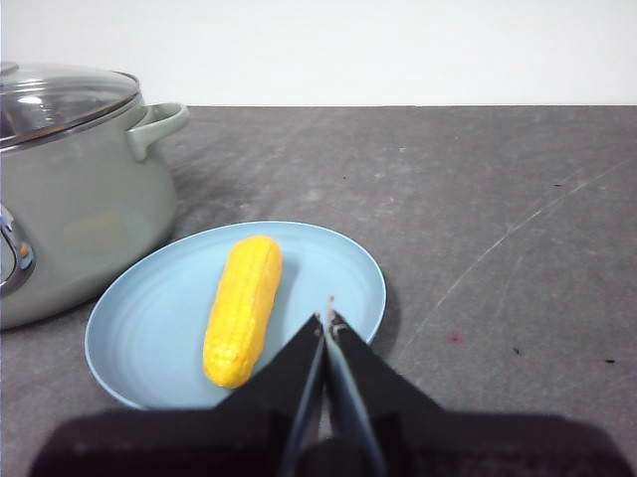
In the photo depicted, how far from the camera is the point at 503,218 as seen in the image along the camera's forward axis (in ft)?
1.367

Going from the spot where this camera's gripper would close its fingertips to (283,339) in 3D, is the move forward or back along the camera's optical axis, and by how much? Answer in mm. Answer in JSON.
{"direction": "forward", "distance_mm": 164}

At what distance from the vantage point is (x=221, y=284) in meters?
0.303

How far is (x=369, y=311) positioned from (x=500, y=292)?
0.328 ft

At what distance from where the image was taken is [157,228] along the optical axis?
0.371 m

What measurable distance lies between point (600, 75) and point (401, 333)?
0.569 m

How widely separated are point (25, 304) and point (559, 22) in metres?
0.705

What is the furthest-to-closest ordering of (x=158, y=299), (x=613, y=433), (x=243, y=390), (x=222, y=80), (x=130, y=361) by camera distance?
1. (x=222, y=80)
2. (x=158, y=299)
3. (x=130, y=361)
4. (x=613, y=433)
5. (x=243, y=390)

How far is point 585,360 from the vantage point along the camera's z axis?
0.886 ft

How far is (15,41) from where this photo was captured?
0.843m

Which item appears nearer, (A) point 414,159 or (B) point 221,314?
(B) point 221,314

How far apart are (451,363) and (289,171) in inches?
13.28

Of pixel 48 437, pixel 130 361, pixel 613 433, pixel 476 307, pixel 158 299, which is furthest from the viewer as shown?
pixel 158 299

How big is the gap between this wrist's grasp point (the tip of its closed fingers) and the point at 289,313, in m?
0.190

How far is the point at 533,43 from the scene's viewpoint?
645mm

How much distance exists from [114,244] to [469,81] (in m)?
0.577

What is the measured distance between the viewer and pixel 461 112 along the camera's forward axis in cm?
68.6

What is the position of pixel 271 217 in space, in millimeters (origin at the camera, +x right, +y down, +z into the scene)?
(-56, -20, 454)

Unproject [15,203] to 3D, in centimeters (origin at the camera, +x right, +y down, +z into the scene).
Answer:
(-19.1, -2.1, 27.7)

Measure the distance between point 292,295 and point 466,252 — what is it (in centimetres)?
15.0

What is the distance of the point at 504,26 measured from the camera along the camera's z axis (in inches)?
25.35

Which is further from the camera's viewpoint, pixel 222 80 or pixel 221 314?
pixel 222 80

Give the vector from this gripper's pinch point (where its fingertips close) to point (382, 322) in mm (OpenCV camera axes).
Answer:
(39, 34, 177)

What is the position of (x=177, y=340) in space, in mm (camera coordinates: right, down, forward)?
(-100, 70, 303)

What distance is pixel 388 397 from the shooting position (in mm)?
83

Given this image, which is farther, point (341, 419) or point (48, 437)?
point (48, 437)

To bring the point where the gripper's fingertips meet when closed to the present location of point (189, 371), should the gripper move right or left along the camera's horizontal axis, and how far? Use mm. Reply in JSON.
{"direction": "left", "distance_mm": 85}
